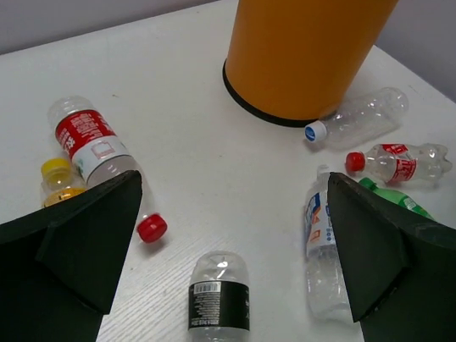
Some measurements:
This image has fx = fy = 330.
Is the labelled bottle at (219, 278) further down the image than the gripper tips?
Yes
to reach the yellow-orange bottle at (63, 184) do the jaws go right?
No
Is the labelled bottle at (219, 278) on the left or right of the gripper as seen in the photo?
Left
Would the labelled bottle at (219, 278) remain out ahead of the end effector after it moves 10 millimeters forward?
Yes
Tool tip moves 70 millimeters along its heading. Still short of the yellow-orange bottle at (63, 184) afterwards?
Yes
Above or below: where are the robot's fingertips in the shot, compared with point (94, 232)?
Above
